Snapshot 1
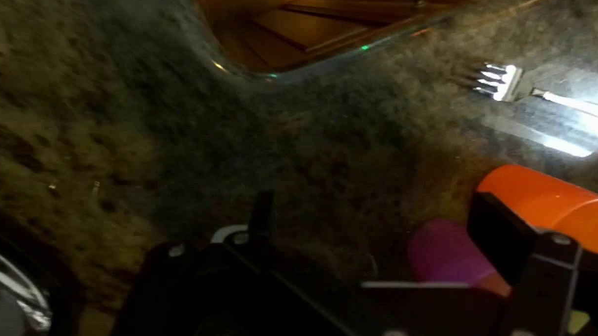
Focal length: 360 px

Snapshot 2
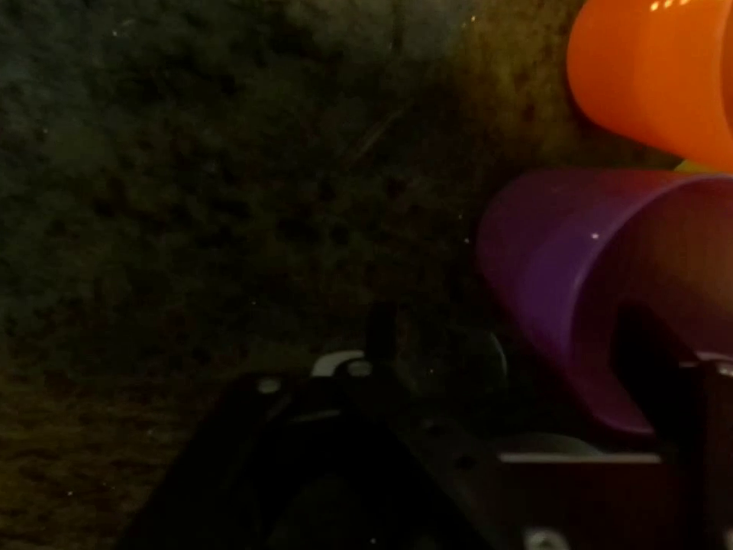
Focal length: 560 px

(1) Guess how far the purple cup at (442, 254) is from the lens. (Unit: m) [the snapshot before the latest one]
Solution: The range from the camera to the purple cup at (442, 254) is 0.287 metres.
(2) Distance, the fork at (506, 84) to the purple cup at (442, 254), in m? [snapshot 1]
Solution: Measured in 3D, the distance from the fork at (506, 84) to the purple cup at (442, 254) is 0.147 metres.
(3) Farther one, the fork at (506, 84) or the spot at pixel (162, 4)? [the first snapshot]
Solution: Of the fork at (506, 84) and the spot at pixel (162, 4), the more distant from the viewpoint is the fork at (506, 84).
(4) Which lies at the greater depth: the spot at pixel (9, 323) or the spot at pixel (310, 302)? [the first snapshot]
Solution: Of the spot at pixel (9, 323) and the spot at pixel (310, 302), the more remote from the camera is the spot at pixel (9, 323).
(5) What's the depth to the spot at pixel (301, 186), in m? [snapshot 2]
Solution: The camera depth at the spot at pixel (301, 186) is 0.198 metres.
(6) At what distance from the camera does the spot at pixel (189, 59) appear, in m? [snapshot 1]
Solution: From where the picture was taken, the spot at pixel (189, 59) is about 0.226 metres away.
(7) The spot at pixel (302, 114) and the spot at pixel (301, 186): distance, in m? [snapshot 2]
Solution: The direct distance between the spot at pixel (302, 114) and the spot at pixel (301, 186) works out to 0.024 metres.
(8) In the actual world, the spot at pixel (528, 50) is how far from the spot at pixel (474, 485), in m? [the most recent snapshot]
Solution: Straight-line distance, the spot at pixel (528, 50) to the spot at pixel (474, 485): 0.171 metres.
